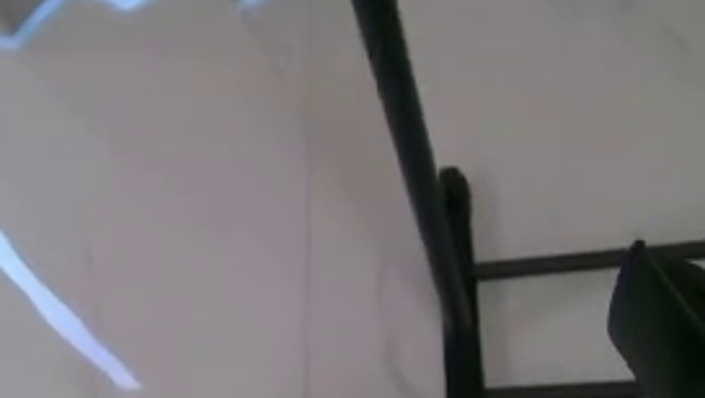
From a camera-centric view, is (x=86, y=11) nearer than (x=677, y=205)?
No

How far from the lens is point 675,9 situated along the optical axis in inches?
42.69

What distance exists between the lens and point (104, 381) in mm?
957

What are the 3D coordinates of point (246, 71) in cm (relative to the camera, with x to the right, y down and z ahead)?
(-15.0, -17.5, 118.3)

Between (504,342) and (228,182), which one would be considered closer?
(504,342)

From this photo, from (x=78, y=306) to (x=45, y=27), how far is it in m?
0.530

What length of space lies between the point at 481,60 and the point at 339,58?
186 mm

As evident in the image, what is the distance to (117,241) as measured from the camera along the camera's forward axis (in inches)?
42.14

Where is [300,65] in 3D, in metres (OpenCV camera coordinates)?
(-0.074, -0.177, 1.167)

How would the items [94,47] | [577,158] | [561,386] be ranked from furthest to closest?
1. [94,47]
2. [577,158]
3. [561,386]

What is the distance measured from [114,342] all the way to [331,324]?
0.886 feet

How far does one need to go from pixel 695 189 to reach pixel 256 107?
0.536 m

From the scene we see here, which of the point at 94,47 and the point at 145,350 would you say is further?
the point at 94,47

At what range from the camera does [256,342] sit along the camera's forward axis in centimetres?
94.7

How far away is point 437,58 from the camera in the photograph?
112.1 cm

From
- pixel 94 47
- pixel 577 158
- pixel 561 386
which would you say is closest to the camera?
pixel 561 386

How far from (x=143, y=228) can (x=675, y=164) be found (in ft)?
2.051

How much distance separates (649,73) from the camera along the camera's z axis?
3.415ft

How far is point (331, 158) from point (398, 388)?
1.045ft

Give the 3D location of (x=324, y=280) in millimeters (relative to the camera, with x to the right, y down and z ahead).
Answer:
(-35, 95, 976)

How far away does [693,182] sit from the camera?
0.952 metres

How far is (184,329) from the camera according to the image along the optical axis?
0.975 metres

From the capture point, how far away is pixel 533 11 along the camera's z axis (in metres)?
1.130
